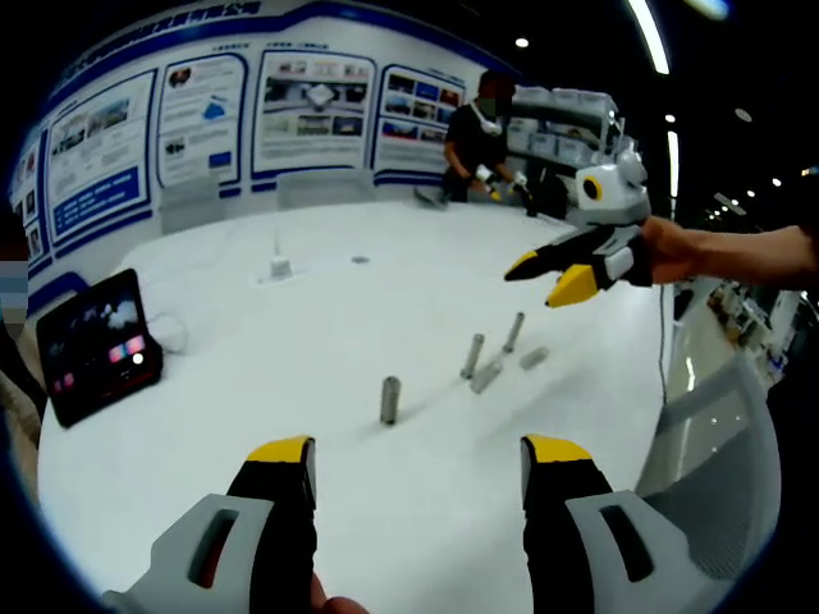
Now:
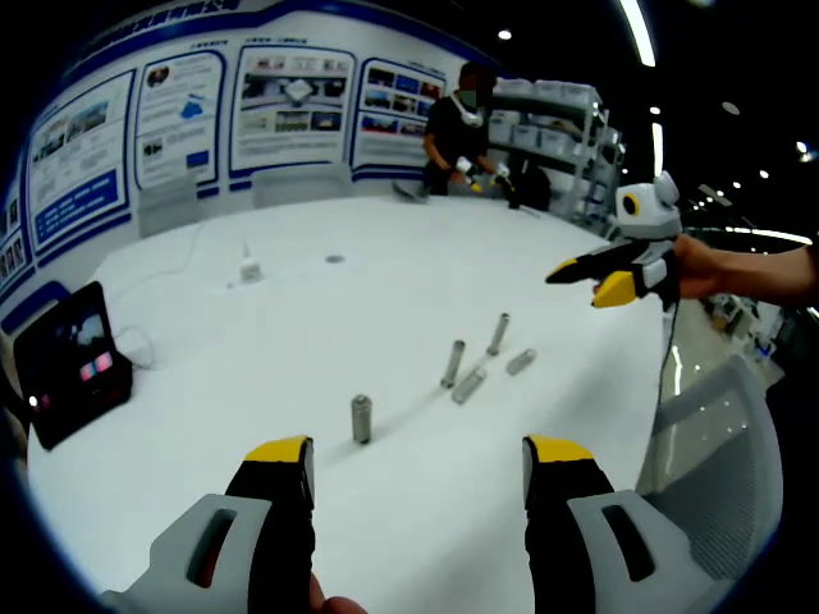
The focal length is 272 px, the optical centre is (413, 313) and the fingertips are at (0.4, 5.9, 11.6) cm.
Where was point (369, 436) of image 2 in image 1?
[394, 418]
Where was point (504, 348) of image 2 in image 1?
[519, 346]
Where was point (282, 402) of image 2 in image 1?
[311, 387]
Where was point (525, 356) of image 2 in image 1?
[538, 353]
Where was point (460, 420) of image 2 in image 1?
[477, 409]
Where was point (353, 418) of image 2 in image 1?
[383, 398]
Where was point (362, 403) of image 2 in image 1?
[393, 383]
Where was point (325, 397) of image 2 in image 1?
[353, 382]
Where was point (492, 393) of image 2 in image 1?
[507, 386]
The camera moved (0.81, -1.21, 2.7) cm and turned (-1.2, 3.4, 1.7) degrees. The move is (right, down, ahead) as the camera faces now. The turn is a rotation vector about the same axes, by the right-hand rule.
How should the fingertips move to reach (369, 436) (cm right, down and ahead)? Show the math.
Same point in image 1: (394, 418)
Lens distortion: too large to triangulate
Estimated depth ≈ 21.2 cm
Right of the camera ≈ -3.8 cm
Down from the camera ≈ 10.5 cm
Offset = (right, down, depth) - fingertips = (-3.8, 10.5, 21.2) - (0.4, 5.9, 11.6) = (-4.2, 4.6, 9.6) cm
Between the fingers? no
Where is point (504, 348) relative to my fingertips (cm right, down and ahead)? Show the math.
Same point in image 1: (519, 346)
Lens distortion: small
Without the rotation = (519, 346) rotated by (1.2, -3.4, -1.7) degrees = (501, 337)
Shift in y = 337 - 348 = -11 px
Pixels from centre = 337 - 313 = 24 px
Depth = (focal length * move down - pixels from centre * move ahead) / shift = (272 * (-1.21) - 24 * 2.7) / (-11) = (-329.12 - 64.8) / (-11) = -393.92 / (-11) = 35.8 cm
Right of the camera ≈ 12.5 cm
Down from the camera ≈ 4.8 cm
Offset = (right, down, depth) - fingertips = (12.5, 4.8, 35.8) - (0.4, 5.9, 11.6) = (12.1, -1.1, 24.2) cm
Between the fingers? no
